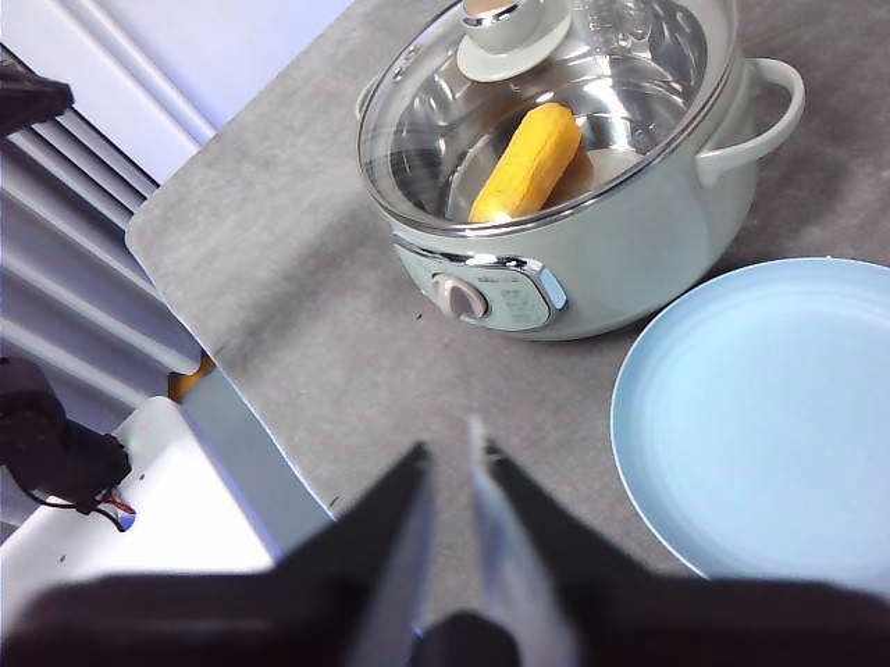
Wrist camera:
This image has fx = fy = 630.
If the lid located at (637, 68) got shoved away from the knob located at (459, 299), would it move to the right from the camera's view?
Yes.
If this photo were printed on thin paper, held up to a light and viewed from the back, on which side would the lid be: left or right?
Left.
After rotating the image 180 degrees, would the lid be shown higher than the knob?
No.
